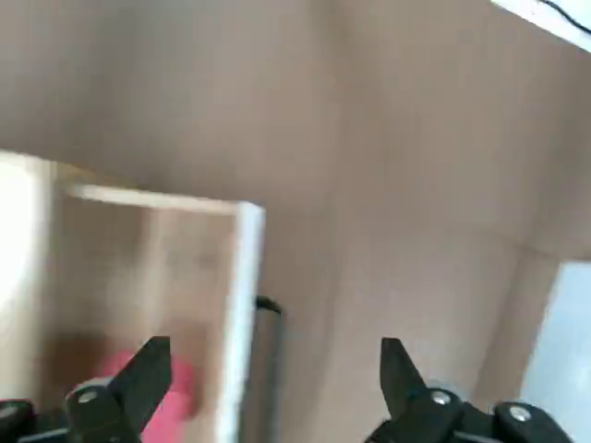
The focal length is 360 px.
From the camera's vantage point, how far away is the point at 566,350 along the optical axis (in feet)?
1.61

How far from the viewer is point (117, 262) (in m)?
0.38

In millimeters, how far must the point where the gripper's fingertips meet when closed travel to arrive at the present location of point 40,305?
194

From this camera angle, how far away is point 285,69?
42.3 cm

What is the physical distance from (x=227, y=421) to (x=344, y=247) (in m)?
0.23

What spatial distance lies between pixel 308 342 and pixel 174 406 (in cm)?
17.7

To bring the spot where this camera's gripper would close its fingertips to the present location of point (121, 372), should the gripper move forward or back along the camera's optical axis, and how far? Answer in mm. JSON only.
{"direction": "back", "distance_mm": 45}

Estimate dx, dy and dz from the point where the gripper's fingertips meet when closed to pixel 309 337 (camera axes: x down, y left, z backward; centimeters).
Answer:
(8.7, -2.4, -28.9)

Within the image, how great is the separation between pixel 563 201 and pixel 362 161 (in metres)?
0.29

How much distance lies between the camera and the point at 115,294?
37.6 cm

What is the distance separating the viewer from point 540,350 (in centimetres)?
49.0

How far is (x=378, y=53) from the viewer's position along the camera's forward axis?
43.7cm

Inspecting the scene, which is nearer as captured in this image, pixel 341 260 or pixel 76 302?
pixel 76 302

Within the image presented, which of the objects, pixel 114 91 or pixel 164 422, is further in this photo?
pixel 114 91

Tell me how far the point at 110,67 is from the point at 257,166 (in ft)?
0.63

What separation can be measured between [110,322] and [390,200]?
350 millimetres

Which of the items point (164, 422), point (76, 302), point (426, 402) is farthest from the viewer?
point (76, 302)

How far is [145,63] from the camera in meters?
0.40

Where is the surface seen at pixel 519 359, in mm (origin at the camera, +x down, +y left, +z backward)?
(183, -305, -487)

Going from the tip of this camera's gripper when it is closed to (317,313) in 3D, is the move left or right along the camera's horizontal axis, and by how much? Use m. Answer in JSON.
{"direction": "right", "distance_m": 0.033}

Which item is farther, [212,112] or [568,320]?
[568,320]

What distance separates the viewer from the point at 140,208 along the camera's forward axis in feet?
1.24

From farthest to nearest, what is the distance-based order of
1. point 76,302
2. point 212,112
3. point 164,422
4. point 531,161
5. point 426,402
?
point 531,161, point 212,112, point 76,302, point 164,422, point 426,402

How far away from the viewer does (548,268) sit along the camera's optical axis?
0.49 meters

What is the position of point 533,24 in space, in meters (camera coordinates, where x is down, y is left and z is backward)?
(-0.269, -0.314, -0.473)

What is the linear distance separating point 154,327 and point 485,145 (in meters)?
0.46

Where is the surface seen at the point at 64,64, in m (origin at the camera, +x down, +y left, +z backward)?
(-0.175, 0.250, -0.381)
